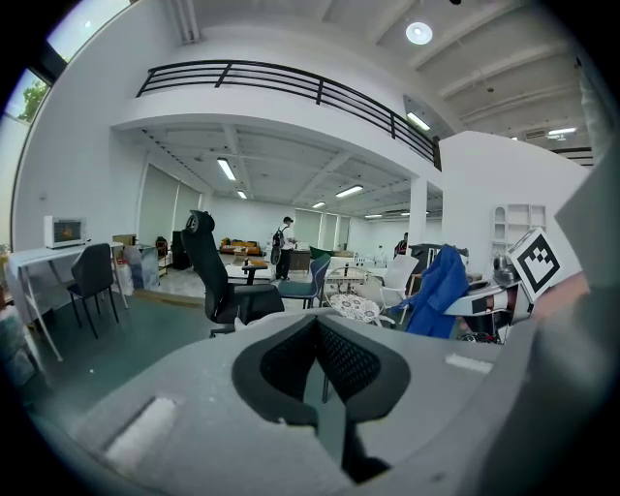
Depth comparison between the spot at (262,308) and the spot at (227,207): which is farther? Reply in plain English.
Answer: I think the spot at (227,207).
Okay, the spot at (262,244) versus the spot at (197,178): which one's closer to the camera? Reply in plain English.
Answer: The spot at (197,178) is in front.
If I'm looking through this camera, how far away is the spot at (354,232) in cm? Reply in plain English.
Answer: 555 centimeters, roughly.
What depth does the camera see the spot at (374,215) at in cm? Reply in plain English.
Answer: I'd estimate 519 centimeters.
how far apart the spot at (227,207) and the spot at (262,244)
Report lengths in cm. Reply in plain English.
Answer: My estimate is 197 centimeters.
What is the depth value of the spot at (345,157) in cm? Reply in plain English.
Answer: 233 centimeters, roughly.
